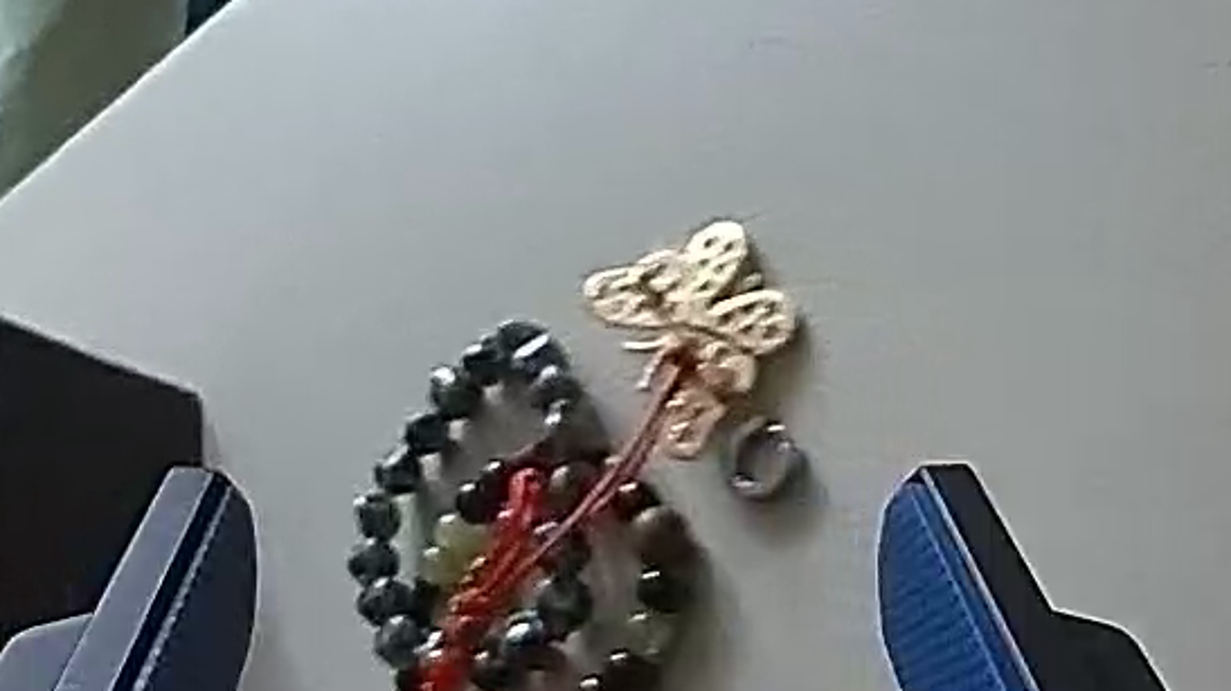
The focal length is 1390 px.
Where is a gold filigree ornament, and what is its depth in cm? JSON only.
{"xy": [703, 311], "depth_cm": 22.8}
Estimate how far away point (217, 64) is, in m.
0.387
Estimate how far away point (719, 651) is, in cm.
20.1
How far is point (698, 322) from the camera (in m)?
0.228
